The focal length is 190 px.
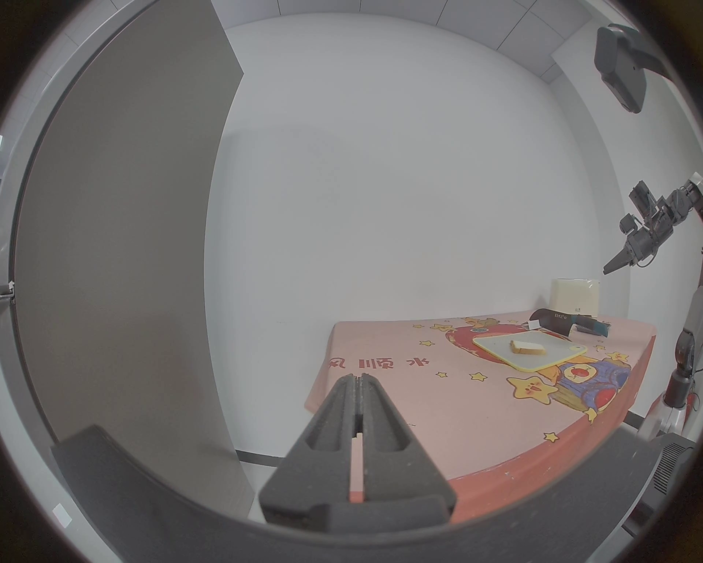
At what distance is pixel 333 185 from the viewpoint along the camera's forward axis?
0.653 m

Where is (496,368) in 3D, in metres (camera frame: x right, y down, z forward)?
(0.272, 0.163, 0.282)

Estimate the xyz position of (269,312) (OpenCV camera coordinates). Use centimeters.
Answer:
(-29.4, 11.7, 65.5)

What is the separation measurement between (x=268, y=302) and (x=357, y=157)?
638 millimetres

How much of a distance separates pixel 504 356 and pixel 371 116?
3.077ft

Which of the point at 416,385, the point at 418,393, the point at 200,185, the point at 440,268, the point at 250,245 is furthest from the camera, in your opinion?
the point at 440,268

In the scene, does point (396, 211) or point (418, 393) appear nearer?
point (418, 393)

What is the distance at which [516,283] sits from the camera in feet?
2.348

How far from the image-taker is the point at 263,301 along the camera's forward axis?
0.653 metres

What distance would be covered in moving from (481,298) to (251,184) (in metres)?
1.034

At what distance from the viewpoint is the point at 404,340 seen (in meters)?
0.472

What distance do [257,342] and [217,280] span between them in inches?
11.12

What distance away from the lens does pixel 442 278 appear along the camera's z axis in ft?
2.260

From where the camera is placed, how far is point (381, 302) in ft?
2.221

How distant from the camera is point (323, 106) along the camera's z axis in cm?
63.3

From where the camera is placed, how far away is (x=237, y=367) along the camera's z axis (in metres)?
0.654

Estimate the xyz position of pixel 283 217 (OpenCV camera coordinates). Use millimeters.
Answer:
(-240, -229, 647)

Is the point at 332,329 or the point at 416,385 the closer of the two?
the point at 416,385

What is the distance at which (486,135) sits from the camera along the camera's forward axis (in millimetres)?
669

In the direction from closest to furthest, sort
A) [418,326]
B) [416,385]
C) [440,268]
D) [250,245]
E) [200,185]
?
[416,385]
[200,185]
[418,326]
[250,245]
[440,268]

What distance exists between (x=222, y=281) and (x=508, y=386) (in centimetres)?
86.1

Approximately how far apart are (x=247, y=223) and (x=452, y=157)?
87.6cm
